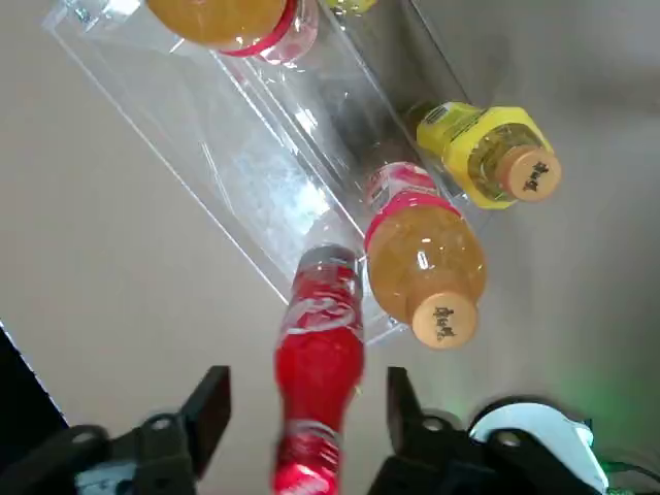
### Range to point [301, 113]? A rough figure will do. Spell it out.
four hundred twenty-four millimetres

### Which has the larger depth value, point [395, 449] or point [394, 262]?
point [394, 262]

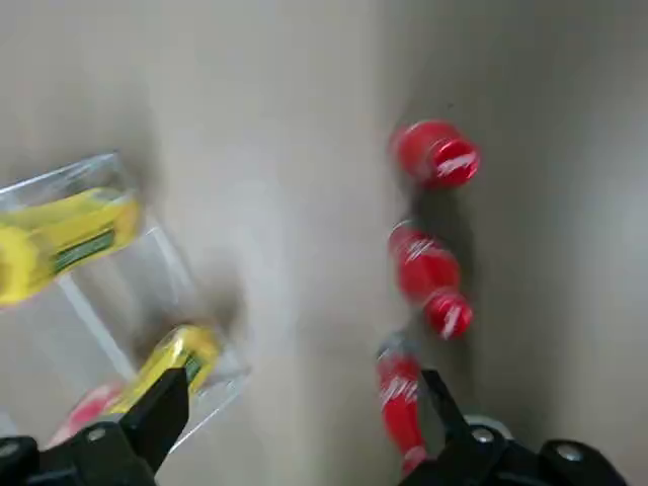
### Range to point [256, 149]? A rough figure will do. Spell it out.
four hundred eighteen millimetres

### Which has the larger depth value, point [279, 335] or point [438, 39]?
point [279, 335]

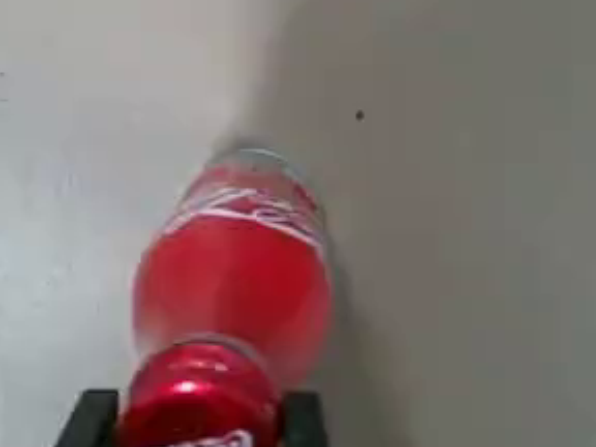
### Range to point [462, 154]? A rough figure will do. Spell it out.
three hundred twelve millimetres

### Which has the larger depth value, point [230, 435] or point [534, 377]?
point [534, 377]

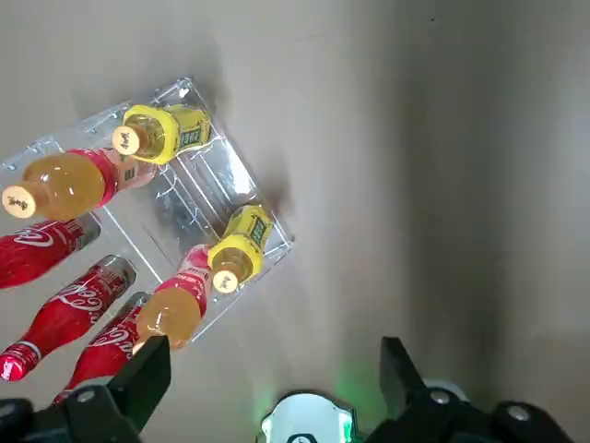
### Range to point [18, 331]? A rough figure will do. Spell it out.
seven hundred twelve millimetres

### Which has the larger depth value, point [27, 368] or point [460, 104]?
point [460, 104]

